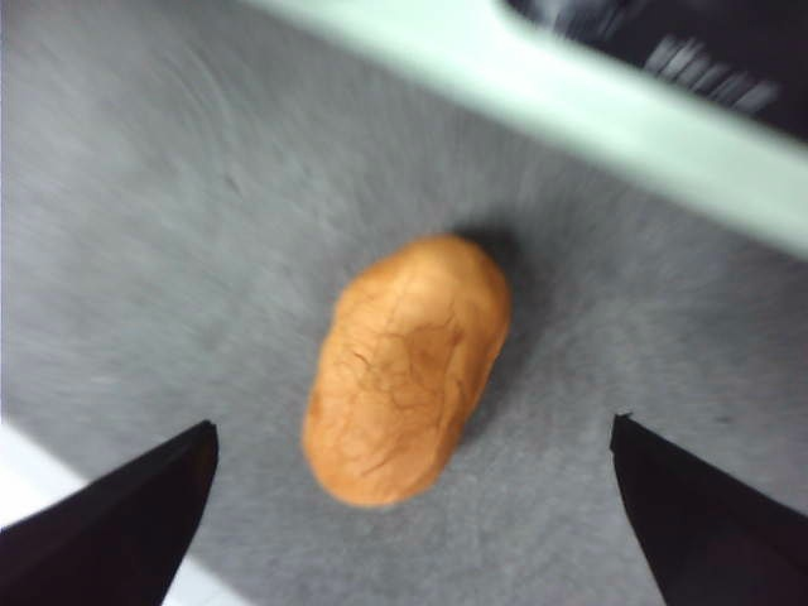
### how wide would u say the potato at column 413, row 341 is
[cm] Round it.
approximately 5 cm

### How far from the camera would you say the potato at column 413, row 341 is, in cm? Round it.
approximately 17 cm

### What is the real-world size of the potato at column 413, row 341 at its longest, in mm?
approximately 87 mm

